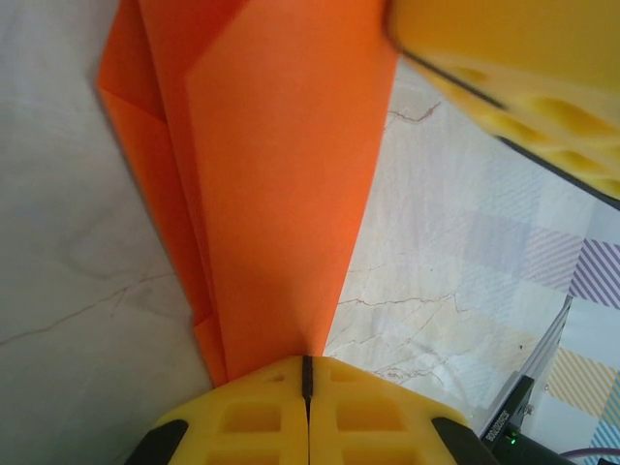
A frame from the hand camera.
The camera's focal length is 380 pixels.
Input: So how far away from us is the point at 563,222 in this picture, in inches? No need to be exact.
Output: About 12 inches from the camera.
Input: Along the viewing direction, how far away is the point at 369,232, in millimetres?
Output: About 102 millimetres.
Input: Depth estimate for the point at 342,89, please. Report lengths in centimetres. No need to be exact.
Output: Its depth is about 6 centimetres.
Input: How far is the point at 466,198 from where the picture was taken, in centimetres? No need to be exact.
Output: Somewhere near 14 centimetres.
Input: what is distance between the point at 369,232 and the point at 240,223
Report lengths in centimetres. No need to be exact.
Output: Estimated: 5 centimetres.
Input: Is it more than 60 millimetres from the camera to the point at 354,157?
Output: yes
